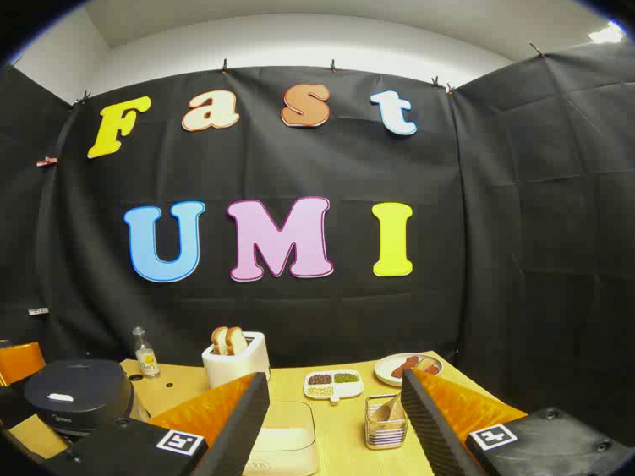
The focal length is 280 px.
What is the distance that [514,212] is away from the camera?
35.71 inches

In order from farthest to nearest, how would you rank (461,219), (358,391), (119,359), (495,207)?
1. (461,219)
2. (495,207)
3. (119,359)
4. (358,391)

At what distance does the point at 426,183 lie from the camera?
3.615 feet

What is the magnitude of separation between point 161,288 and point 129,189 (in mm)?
441

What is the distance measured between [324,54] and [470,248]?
53.04 inches

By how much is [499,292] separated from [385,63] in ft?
4.97

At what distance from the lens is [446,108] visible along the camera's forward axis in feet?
4.10

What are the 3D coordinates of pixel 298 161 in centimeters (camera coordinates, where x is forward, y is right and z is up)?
(97.4, -7.4, 32.3)

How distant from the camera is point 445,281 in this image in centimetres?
103.8

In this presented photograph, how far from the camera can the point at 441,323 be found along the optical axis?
101.2cm

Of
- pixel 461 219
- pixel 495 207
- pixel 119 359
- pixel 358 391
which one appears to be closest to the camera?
pixel 358 391

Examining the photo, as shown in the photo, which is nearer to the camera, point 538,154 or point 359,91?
point 538,154

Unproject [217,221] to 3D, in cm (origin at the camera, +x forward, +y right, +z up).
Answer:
(89.4, -34.6, 6.6)

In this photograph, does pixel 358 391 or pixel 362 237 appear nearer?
pixel 358 391

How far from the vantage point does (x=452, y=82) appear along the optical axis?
4.456ft

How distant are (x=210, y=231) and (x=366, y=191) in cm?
60.4

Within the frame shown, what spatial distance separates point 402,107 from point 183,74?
1.06 metres

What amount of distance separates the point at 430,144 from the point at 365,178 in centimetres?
45.0

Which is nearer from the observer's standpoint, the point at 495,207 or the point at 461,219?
the point at 495,207

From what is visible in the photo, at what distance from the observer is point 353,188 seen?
3.324ft

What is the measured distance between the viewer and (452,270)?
105.1cm

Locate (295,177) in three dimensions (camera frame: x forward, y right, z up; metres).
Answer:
(0.964, -0.081, 0.252)

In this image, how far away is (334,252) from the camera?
961mm
